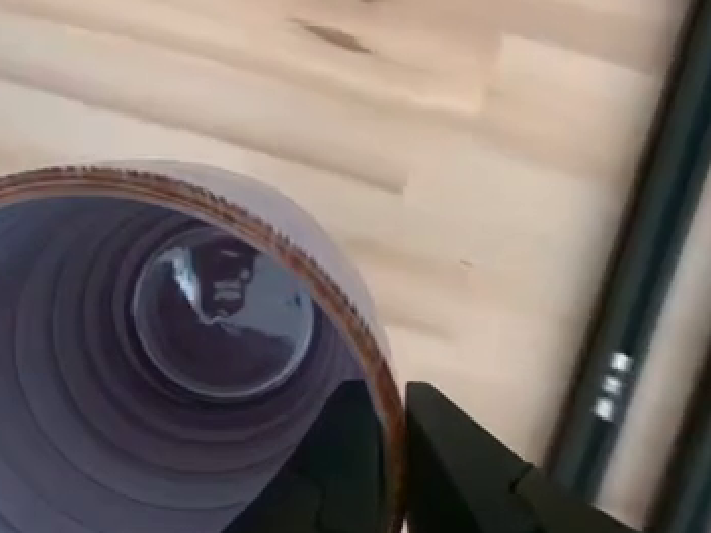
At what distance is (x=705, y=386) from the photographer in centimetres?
28.8

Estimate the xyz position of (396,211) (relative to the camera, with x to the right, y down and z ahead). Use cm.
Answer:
(1.7, -2.3, 27.9)

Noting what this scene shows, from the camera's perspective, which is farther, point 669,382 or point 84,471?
point 669,382

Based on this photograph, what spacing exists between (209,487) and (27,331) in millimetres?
53

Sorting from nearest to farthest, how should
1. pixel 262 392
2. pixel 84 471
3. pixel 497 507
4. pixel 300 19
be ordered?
pixel 497 507 → pixel 84 471 → pixel 262 392 → pixel 300 19

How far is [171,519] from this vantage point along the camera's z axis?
0.449 feet

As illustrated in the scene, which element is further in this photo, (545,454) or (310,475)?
(545,454)

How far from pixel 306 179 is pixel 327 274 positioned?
18.7 cm

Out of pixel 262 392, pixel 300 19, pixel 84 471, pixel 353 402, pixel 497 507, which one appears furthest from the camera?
pixel 300 19

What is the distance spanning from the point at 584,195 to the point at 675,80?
2.39 inches

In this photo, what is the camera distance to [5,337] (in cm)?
13.4

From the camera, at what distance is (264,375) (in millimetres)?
169

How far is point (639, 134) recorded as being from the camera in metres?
0.28

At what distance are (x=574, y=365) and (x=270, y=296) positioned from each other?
0.17 m

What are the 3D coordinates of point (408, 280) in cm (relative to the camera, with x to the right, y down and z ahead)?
(2.2, 0.6, 28.2)

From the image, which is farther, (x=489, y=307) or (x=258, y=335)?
(x=489, y=307)

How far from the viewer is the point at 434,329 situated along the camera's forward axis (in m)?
0.28

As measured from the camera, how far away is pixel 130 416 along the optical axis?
15.3 centimetres

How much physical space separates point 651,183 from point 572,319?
0.214 ft

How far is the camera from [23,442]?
0.13 m

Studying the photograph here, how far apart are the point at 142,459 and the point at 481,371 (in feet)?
0.57

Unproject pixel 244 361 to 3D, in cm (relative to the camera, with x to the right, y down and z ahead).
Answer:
(-2.9, 2.5, 16.9)

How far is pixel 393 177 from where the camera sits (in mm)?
277
